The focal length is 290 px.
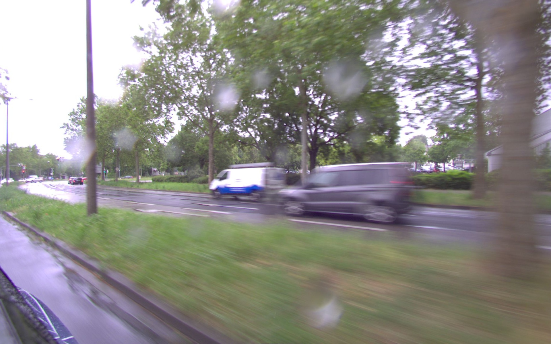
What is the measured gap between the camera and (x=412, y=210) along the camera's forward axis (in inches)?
308

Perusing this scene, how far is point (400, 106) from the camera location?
17.7m

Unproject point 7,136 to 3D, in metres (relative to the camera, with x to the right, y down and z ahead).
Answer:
(-32.12, -4.10, 34.86)

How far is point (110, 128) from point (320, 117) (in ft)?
90.2

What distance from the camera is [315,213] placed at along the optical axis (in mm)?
9640

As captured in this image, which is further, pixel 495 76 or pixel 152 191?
pixel 152 191

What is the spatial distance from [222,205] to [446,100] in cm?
1516

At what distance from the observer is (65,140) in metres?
56.9

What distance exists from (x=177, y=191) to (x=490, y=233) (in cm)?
2564

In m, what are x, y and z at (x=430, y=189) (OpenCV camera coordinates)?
(4.22, 0.46, 7.57)

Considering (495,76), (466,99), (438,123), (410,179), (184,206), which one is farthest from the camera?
(438,123)

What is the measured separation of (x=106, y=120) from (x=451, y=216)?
45.5m

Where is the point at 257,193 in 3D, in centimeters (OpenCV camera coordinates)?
(-77, 125, 1619)

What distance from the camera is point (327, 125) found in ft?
103

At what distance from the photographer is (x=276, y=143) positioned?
31860 millimetres

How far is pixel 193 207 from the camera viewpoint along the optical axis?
14.0 meters

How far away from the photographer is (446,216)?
7307mm

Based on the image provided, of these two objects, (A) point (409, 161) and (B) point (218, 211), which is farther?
(B) point (218, 211)

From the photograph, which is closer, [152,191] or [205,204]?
[205,204]

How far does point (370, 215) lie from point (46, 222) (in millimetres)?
8944

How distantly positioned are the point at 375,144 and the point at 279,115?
8.70 m

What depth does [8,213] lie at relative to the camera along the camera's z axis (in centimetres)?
1180

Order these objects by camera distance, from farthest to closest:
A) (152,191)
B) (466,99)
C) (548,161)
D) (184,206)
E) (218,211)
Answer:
(152,191), (548,161), (466,99), (184,206), (218,211)
